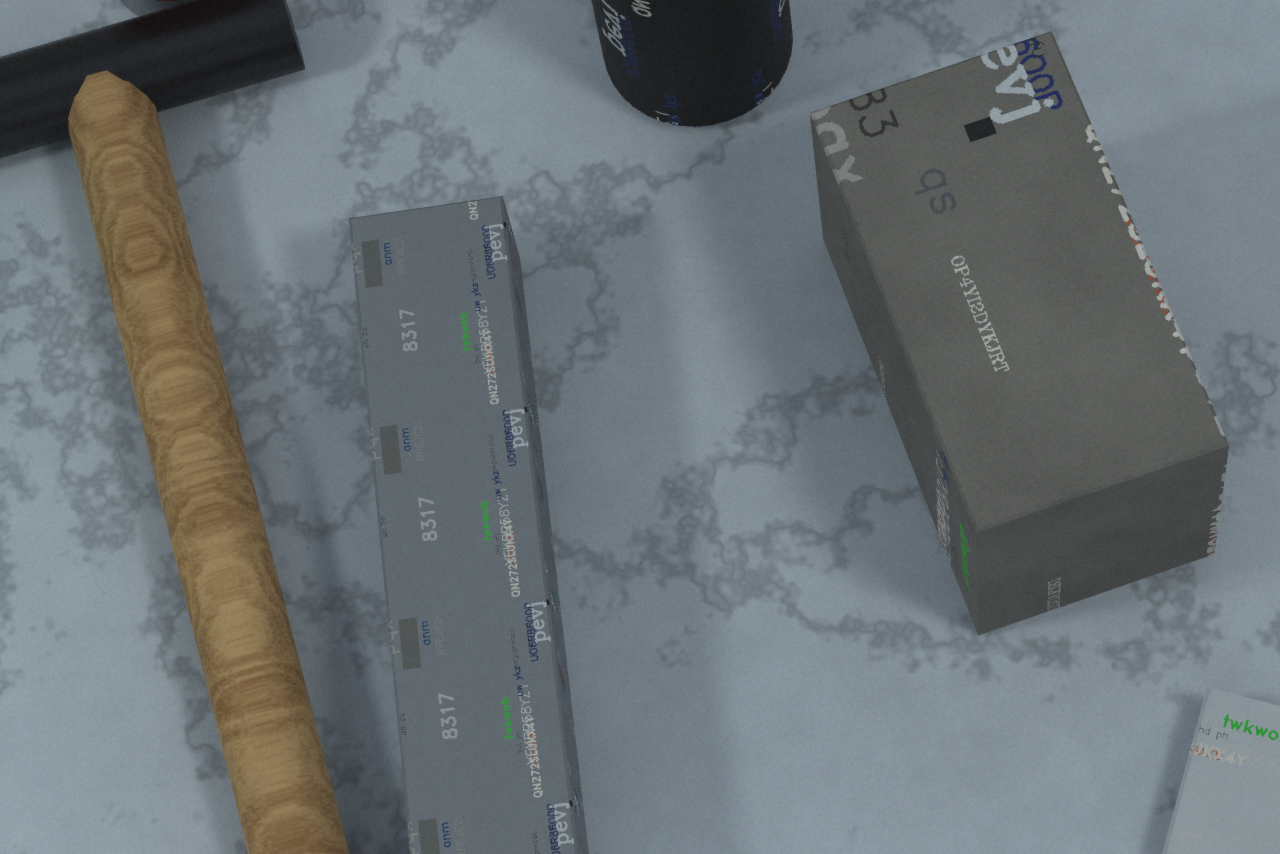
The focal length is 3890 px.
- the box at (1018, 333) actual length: 14.2 cm
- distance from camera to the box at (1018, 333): 96.1 cm
